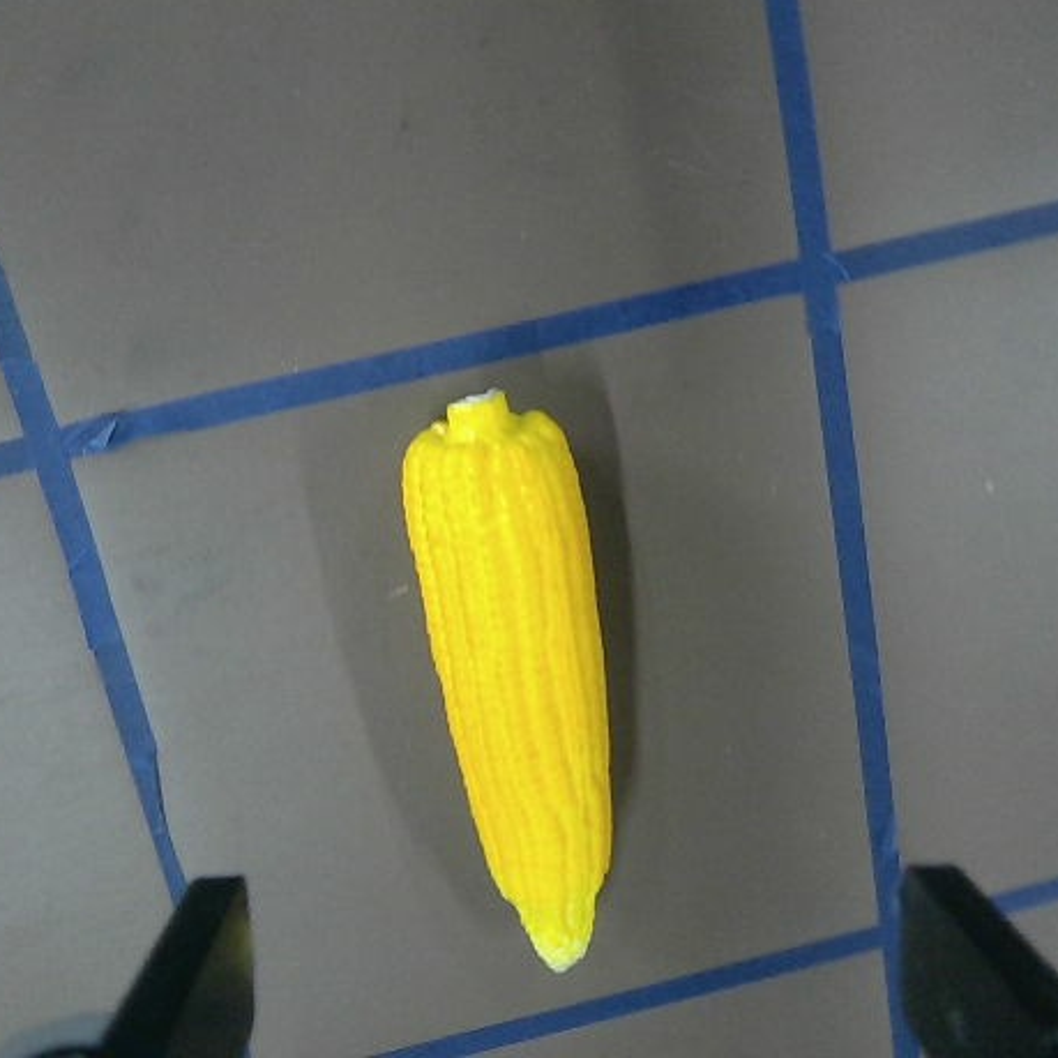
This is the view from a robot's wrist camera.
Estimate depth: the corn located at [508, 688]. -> 29.9 cm
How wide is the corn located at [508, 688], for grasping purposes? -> 4.8 cm
